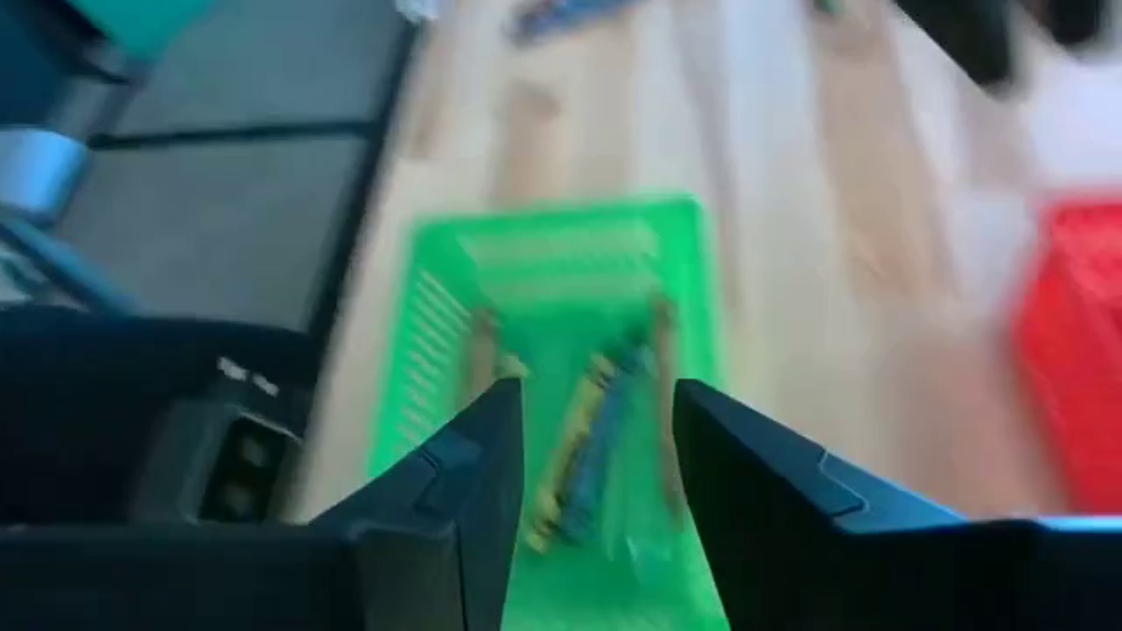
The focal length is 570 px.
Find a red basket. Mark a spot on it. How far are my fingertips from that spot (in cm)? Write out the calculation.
Where the fingertips would meet: at (610, 410), depth ≈ 10.9 cm
Red basket: at (1070, 318), depth ≈ 17.7 cm
Ahead = object depth - fingertip depth = 17.7 - 10.9 = 6.8 cm
Right of the fingertips ≈ 15.1 cm
Down from the fingertips ≈ -1.7 cm
Distance = √(ahead² + right² + down²) = √(6.8² + 15.1² + (-1.7)²) = 16.6 cm
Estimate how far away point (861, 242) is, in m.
0.244
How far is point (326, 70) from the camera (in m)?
1.645
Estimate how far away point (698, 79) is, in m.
0.307
